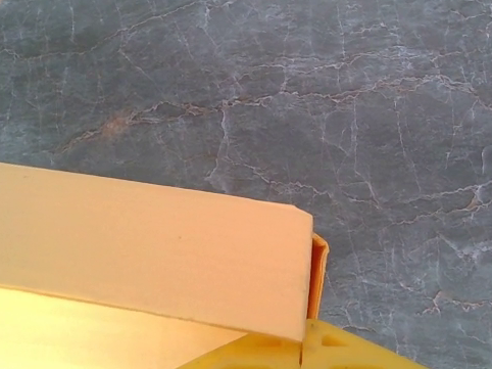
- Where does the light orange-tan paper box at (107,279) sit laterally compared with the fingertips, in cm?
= 4.3 to the left
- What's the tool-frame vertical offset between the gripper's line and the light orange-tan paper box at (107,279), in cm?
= 1.7 up
